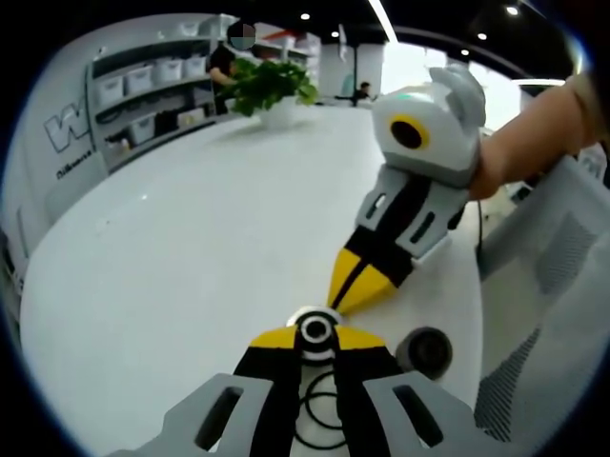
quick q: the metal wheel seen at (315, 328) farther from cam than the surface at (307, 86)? No
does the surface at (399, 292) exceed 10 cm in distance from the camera Yes
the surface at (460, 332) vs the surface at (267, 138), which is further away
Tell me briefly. Looks like the surface at (267, 138).
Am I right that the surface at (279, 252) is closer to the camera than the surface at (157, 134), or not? Yes
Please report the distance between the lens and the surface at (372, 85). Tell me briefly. Approximately 357.7 cm.
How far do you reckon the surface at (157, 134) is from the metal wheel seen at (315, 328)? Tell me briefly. 234.6 cm or so.
